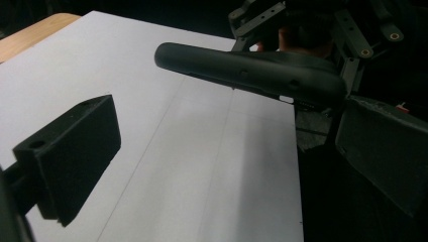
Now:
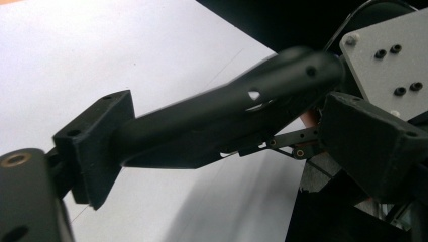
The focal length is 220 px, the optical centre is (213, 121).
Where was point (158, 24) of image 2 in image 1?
[116, 52]
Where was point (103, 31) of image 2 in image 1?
[66, 76]
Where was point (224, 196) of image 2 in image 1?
[229, 176]
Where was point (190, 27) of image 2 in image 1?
[146, 45]
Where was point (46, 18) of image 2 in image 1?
[8, 83]
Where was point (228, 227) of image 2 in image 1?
[243, 202]
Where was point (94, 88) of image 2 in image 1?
hidden
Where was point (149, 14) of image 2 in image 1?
[104, 47]
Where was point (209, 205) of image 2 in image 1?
[218, 189]
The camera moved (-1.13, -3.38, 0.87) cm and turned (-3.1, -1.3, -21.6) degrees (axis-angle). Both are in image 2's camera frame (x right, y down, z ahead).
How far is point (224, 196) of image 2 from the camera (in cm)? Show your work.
Match in image 1: (229, 176)
Lens distortion: small
Corrected for the turn = (229, 176) rotated by (3.1, 1.3, 21.6) degrees = (215, 167)
Shift in y = 167 - 196 = -29 px
Pixels from centre = 167 - 121 = 46 px
Depth = (focal length * move down - pixels from centre * move ahead) / shift = (220 * (-3.38) - 46 * 0.87) / (-29) = (-743.6 - 40.02) / (-29) = -783.62 / (-29) = 27.0 cm
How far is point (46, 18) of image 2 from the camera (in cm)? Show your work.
Match in image 1: (8, 83)
Lens distortion: small
Corrected for the turn = (8, 83) rotated by (3.1, 1.3, 21.6) degrees = (43, -1)
Shift in y = -1 - 18 = -19 px
Pixels from centre = -1 - 121 = -122 px
Depth = (focal length * move down - pixels from centre * move ahead) / shift = (220 * (-3.38) - (-122) * 0.87) / (-19) = (-743.6 - (-106.14)) / (-19) = -637.46 / (-19) = 33.6 cm
